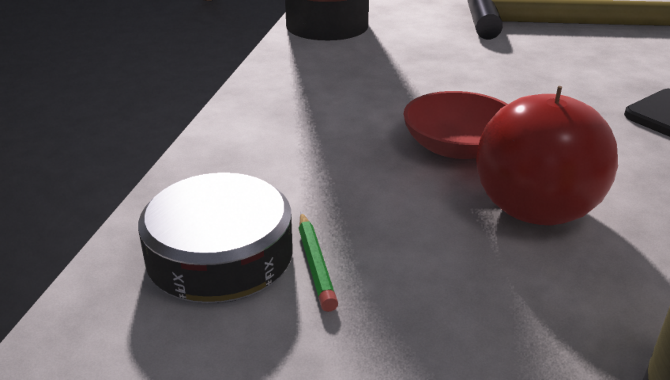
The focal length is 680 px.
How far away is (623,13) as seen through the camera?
71.3cm

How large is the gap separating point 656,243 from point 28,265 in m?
1.684

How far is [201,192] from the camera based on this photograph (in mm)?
395

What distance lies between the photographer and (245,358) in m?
0.335

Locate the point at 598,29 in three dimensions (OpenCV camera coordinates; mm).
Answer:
(279, -169, 719)

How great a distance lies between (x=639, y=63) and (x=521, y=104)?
303mm

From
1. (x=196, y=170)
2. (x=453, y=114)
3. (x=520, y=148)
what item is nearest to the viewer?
(x=520, y=148)

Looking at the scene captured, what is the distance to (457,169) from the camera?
1.585 feet

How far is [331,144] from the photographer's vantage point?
1.683 feet

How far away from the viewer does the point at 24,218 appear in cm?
193.9

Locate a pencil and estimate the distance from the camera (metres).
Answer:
(318, 265), 0.381 metres

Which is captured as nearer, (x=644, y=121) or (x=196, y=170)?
(x=196, y=170)

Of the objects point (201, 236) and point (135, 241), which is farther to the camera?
point (135, 241)

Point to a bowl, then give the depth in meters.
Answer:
(450, 121), 0.532 meters

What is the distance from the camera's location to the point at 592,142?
38.4 cm

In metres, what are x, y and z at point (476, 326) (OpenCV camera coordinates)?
(0.074, 0.071, 0.354)

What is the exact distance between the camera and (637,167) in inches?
19.15

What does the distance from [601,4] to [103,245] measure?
0.567m

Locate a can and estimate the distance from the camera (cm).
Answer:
(216, 237), 35.9 cm

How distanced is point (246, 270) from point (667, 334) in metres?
0.200
